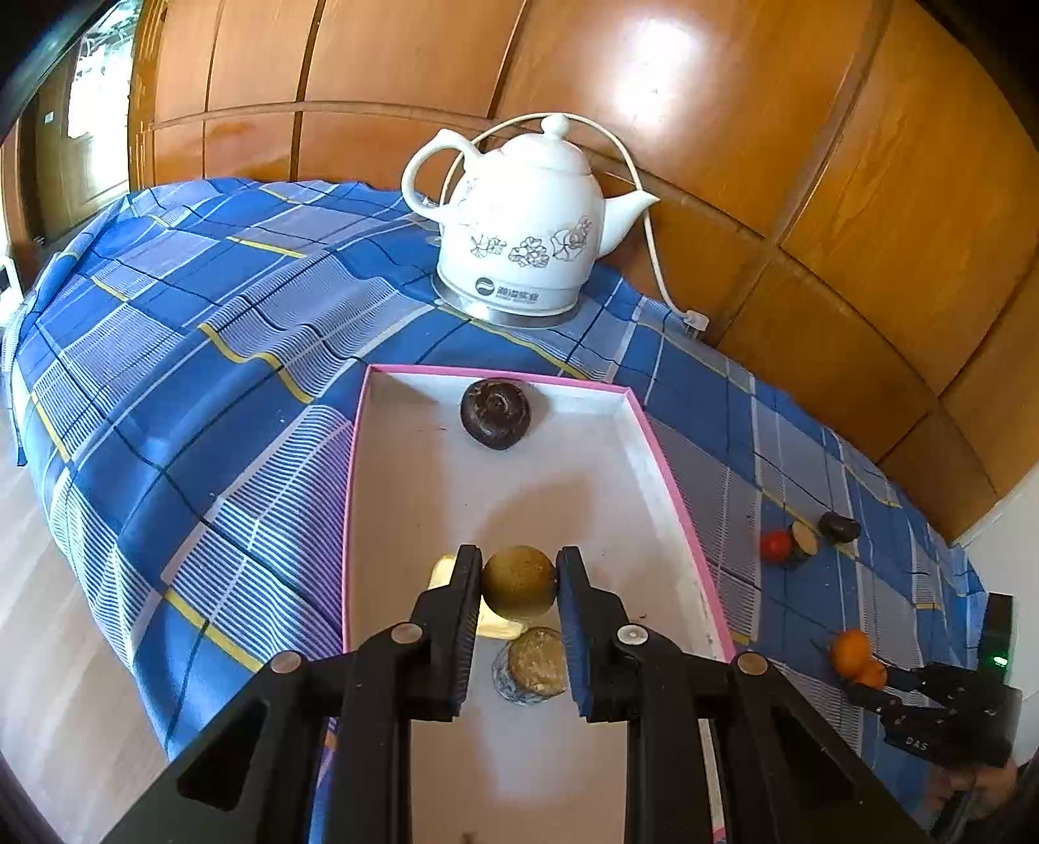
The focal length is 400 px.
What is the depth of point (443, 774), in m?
0.132
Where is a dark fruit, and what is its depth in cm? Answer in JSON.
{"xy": [495, 408], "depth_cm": 24.6}
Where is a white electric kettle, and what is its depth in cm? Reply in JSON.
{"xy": [528, 221], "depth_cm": 28.3}
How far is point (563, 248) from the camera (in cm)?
30.3
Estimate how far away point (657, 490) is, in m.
0.249
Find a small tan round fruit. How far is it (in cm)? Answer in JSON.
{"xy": [517, 582], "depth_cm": 10.4}
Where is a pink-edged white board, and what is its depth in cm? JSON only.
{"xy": [503, 774], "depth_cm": 13.8}
